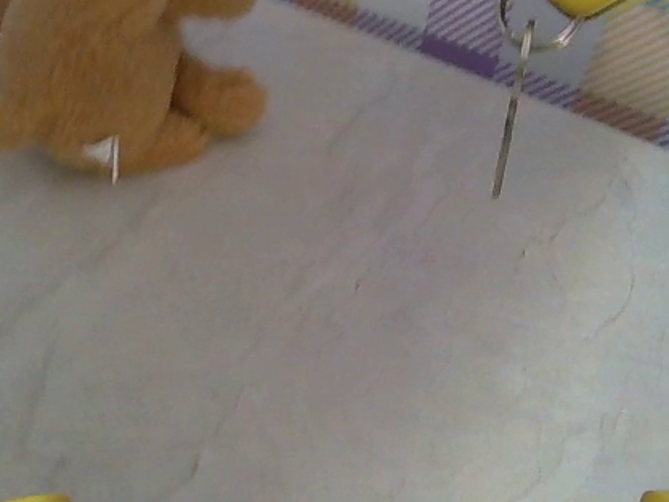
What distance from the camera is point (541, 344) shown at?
0.336 meters

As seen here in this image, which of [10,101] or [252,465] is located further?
[10,101]

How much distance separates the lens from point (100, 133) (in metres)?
0.372

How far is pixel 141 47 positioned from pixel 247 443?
23.4cm

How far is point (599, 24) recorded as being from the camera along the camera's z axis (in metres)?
0.589

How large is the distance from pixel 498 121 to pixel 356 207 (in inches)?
7.27

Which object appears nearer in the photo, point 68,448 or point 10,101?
point 68,448

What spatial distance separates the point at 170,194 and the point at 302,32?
0.949 feet

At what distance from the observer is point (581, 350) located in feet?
1.102

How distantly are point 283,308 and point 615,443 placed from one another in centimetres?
17.9

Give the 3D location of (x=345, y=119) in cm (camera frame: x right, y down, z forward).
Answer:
(0.9, -10.2, 50.0)

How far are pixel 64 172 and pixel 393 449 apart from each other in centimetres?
27.7

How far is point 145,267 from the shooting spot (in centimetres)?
35.1

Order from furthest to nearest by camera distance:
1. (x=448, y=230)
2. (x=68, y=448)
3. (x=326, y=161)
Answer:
(x=326, y=161) > (x=448, y=230) > (x=68, y=448)

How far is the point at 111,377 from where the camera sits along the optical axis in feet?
0.959

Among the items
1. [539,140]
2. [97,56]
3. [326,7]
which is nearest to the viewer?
[97,56]

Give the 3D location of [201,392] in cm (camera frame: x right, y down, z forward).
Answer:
(-6.2, 6.6, 29.1)

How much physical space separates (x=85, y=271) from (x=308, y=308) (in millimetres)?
122

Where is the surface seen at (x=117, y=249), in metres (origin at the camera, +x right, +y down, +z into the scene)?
(-0.122, -0.001, 0.360)

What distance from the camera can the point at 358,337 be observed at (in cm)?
32.7

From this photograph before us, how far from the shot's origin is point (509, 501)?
0.862ft

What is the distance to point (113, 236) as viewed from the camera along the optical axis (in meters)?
0.368

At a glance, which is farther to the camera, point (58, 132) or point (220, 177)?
point (220, 177)
